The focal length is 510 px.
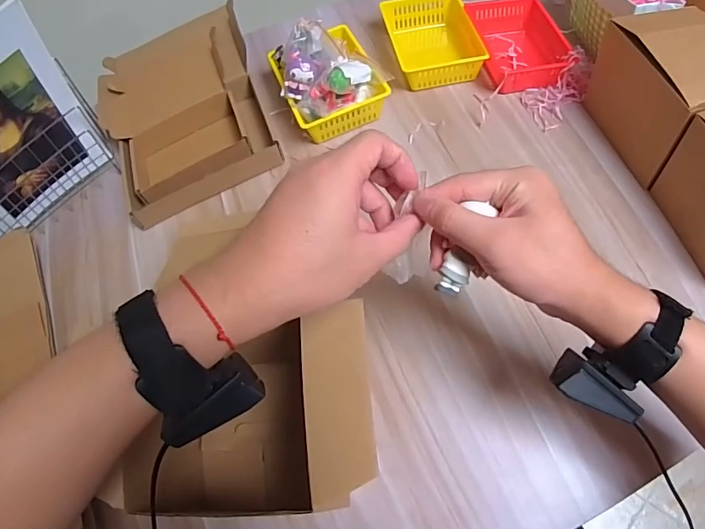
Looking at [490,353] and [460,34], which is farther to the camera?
[460,34]

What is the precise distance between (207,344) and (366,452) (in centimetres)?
12.8

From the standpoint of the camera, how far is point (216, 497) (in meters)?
0.449

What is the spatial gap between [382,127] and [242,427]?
0.391 meters

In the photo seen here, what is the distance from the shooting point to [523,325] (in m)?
0.488

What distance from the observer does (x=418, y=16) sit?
0.670 meters

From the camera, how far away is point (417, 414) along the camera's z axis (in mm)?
469

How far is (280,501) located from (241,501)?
39mm

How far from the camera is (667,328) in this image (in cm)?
26.7

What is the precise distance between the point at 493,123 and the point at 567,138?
0.316 ft

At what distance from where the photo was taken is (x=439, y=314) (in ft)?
1.666

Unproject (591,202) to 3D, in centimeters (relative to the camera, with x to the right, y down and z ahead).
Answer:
(27.3, -7.3, 53.2)

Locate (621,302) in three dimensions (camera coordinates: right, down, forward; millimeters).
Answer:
(162, 23, 274)

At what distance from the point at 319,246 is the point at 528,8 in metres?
0.573

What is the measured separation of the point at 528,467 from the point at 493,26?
600 millimetres

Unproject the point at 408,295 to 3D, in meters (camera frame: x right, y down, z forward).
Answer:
(0.058, 0.032, 0.520)

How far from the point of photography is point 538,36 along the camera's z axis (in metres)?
0.652

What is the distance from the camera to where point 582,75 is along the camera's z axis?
603 mm

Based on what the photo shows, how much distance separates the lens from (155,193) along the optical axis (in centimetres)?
57.7
